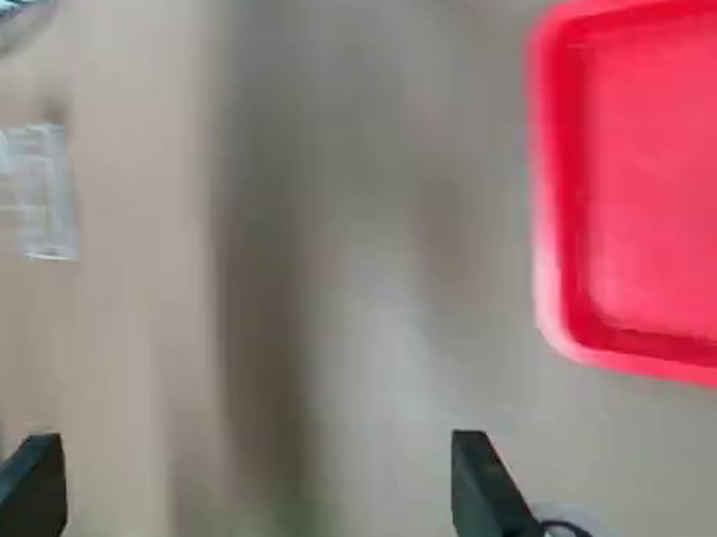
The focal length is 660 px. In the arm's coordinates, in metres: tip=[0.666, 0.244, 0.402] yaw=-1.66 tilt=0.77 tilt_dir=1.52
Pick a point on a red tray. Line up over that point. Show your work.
Red tray: pixel (687, 90)
Going straight down, the gripper lands at: (698, 223)
Error right in the image ≈ -0.012 m
Error up in the image ≈ 0.088 m
Image right, in the arm's axes = (cos(yaw), sin(yaw)) = (cos(-1.66), sin(-1.66)) = (-0.089, -0.996)
Image up, in the arm's axes = (-sin(yaw), cos(yaw)) = (0.996, -0.089)
Move = error right · image right + error up · image up = -0.012 · (-0.089, -0.996) + 0.088 · (0.996, -0.089) = (0.089, 0.004) m
Goal = tip + move = (0.666, 0.244) + (0.089, 0.004) = (0.755, 0.248) m
Length of the move = √(0.089² + 0.004²) = 0.089 m
Lined up already (within 0.02 m)? 0.089 ≥ 0.02, so no
